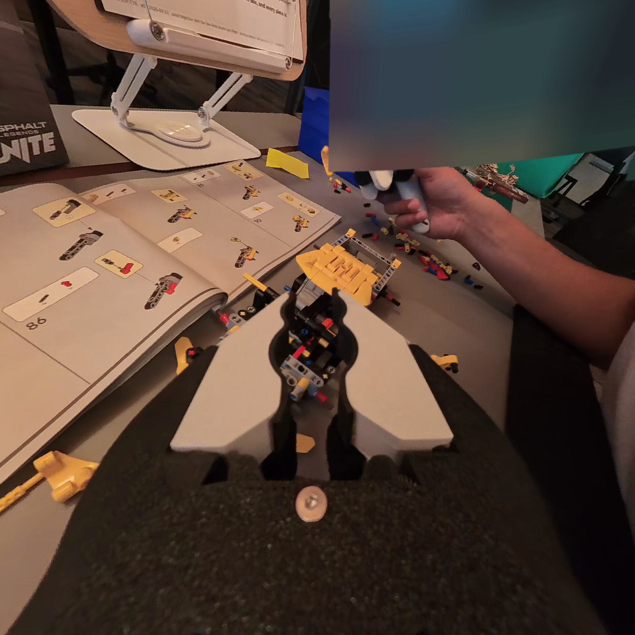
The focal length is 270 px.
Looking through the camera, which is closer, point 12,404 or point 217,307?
point 12,404

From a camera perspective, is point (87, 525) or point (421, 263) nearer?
point (87, 525)

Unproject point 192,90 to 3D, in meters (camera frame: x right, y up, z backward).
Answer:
(-1.150, 2.093, -2.469)

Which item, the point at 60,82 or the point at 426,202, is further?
the point at 60,82

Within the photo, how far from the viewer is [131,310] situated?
0.612ft

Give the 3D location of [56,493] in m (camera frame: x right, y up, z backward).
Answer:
(-0.125, -0.084, -0.129)

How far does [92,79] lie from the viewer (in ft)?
6.171

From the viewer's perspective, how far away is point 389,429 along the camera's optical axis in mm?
67

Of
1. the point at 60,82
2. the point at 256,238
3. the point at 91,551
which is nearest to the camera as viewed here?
the point at 91,551

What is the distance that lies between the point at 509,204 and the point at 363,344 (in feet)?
3.608

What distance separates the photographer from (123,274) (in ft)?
0.672

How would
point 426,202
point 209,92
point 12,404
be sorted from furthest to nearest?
1. point 209,92
2. point 426,202
3. point 12,404

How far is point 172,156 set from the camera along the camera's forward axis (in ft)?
1.227

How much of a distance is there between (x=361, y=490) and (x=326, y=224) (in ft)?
1.256

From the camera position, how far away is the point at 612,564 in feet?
0.599

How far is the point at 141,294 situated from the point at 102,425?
8.9 centimetres

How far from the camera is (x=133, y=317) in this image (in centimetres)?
18.4

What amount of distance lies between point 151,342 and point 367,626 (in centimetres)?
18.0

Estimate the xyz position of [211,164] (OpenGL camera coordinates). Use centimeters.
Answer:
(-15.7, 22.8, -39.9)

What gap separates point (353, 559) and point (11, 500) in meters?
0.177

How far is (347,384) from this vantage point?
7.9 cm

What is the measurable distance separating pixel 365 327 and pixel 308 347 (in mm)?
127

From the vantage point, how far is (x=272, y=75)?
385mm
